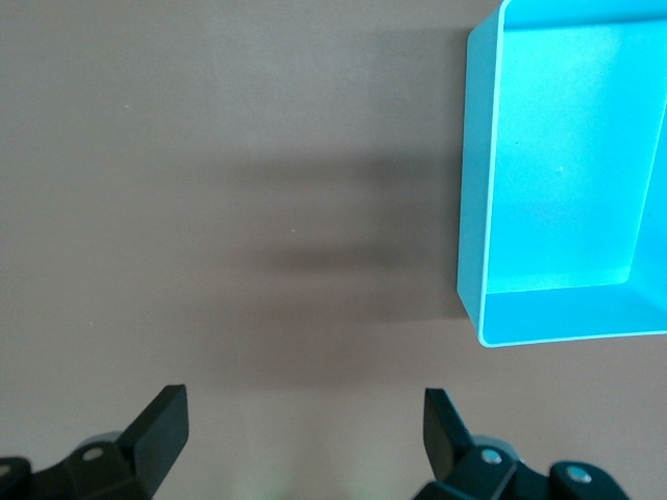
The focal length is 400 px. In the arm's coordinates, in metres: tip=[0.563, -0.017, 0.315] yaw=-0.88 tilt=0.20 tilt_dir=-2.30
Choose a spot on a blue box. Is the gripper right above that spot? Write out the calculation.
Blue box: pixel (564, 244)
Where the gripper would land: (315, 218)
Gap right in the image ≈ 0.301 m
Gap up in the image ≈ -0.039 m
Image right, in the arm's axes = (cos(yaw), sin(yaw)) = (cos(-0.88), sin(-0.88)) = (0.637, -0.771)
Image up, in the arm's axes = (-sin(yaw), cos(yaw)) = (0.771, 0.637)
Move = gap right · image right + gap up · image up = 0.301 · (0.637, -0.771) + (-0.039) · (0.771, 0.637) = (0.162, -0.257) m
Target = tip + move = (0.563, -0.017) + (0.162, -0.257) = (0.725, -0.274) m
Distance to move = √(0.162² + (-0.257)²) = 0.304 m
Lined up (within 0.02 m)? 0.304 ≥ 0.02, so no
